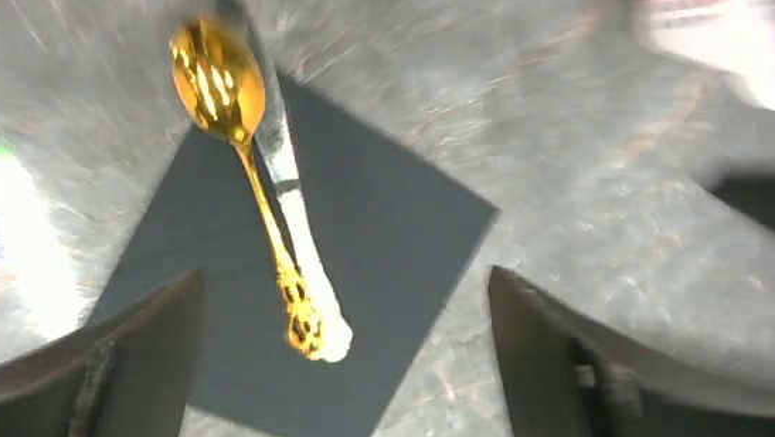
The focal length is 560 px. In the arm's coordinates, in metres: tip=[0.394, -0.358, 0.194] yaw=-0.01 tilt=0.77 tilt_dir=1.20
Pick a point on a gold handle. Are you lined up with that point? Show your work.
Gold handle: at (305, 322)
Spot straight below the gripper: (245, 194)
Error right in the image: about 0.034 m
Error up in the image: about -0.082 m
Image right, in the arm's axes = (cos(yaw), sin(yaw)) = (cos(-0.01), sin(-0.01)) = (1.000, -0.010)
Image up, in the arm's axes = (-sin(yaw), cos(yaw)) = (0.010, 1.000)
Move = error right * image right + error up * image up = 0.034 * (1.000, -0.010) + (-0.082) * (0.010, 1.000) = (0.033, -0.082) m
Target = tip + move = (0.394, -0.358) + (0.033, -0.082) = (0.427, -0.440) m
Distance to move = sqrt(0.033^2 + (-0.082)^2) = 0.088 m
Lined up (within 0.02 m)? 0.088 >= 0.02, so no
